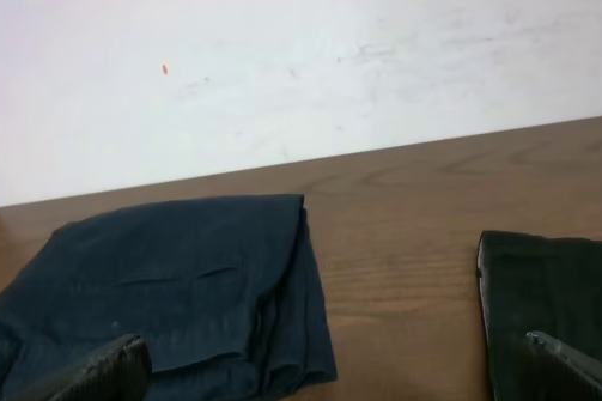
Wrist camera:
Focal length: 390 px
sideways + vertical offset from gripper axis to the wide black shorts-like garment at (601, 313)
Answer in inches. right 7.5 in / down 4.4 in
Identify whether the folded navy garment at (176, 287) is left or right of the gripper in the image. left
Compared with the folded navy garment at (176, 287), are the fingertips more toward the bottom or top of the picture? bottom
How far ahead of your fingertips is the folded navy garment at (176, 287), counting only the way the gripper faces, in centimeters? 17.8 cm
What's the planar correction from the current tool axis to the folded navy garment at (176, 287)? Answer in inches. left 4.9 in / down 4.5 in
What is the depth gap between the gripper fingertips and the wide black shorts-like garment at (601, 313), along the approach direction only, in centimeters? 14.7 cm
